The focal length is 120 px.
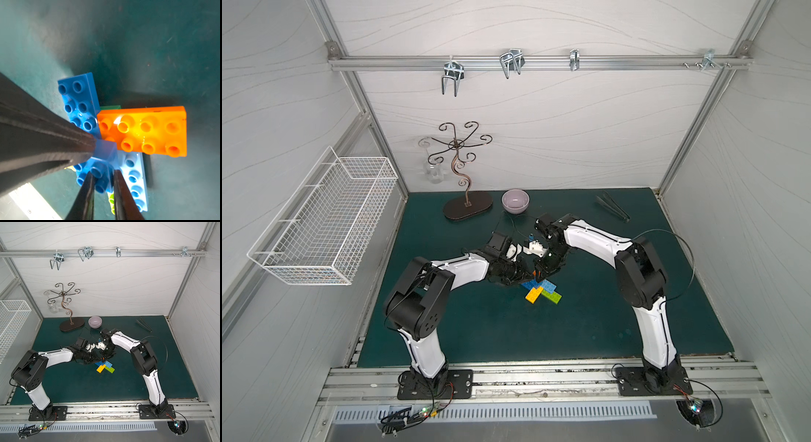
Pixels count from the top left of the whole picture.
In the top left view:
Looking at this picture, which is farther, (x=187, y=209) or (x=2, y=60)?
(x=2, y=60)

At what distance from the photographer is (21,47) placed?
0.456 ft

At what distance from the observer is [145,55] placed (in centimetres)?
10.0

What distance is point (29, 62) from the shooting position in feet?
0.466

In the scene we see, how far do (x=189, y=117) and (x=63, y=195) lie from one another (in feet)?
0.748

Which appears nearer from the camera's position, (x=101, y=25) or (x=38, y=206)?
(x=101, y=25)

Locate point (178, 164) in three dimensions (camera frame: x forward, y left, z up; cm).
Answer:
(12.1, -6.3, -4.7)

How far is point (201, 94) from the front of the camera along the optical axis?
0.097m

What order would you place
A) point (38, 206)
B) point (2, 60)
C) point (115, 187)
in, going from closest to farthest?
point (115, 187) < point (2, 60) < point (38, 206)

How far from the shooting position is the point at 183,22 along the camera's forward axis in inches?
3.43

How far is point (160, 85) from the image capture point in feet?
0.340

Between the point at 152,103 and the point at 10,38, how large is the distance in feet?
0.591

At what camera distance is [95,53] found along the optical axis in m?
0.112

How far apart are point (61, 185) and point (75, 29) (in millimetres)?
219

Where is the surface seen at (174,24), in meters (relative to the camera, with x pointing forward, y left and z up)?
(0.089, -0.044, 0.055)

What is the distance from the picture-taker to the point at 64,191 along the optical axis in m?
0.208

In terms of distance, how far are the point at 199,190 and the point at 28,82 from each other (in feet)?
0.722
